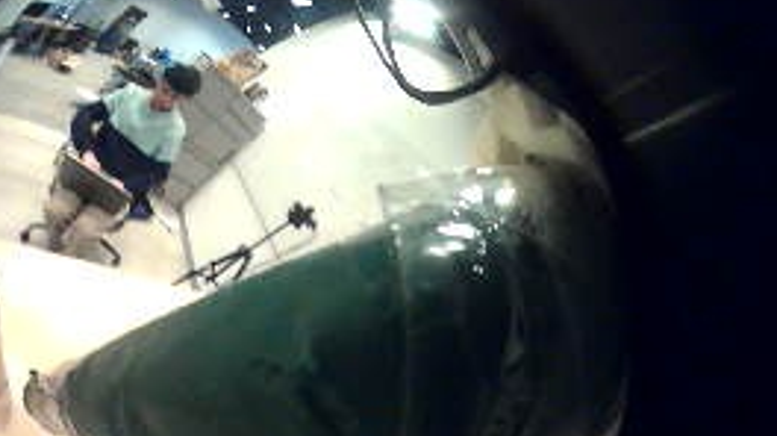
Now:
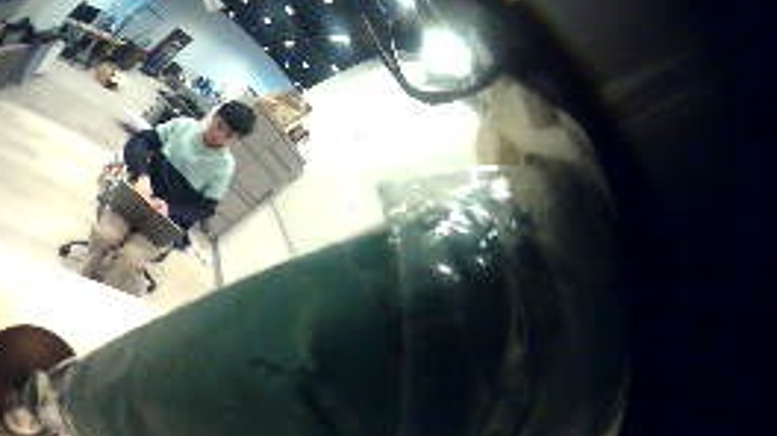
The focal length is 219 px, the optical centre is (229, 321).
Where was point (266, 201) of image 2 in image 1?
[228, 163]
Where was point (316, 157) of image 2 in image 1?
[276, 114]
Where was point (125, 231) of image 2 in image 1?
[77, 204]
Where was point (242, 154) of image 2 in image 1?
[196, 116]
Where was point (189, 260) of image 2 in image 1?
[153, 229]
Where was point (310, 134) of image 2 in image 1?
[268, 91]
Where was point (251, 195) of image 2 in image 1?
[210, 157]
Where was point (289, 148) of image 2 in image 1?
[247, 107]
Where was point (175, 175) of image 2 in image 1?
[124, 144]
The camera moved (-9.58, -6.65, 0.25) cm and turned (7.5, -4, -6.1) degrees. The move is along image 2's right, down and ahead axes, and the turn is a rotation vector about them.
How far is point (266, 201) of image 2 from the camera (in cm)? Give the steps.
Match in image 1: (228, 163)
Lens distortion: too large to triangulate
Estimated depth ≈ 198.9 cm
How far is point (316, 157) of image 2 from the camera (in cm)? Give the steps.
Match in image 1: (276, 114)
Lens distortion: too large to triangulate
Estimated depth ≈ 168.5 cm
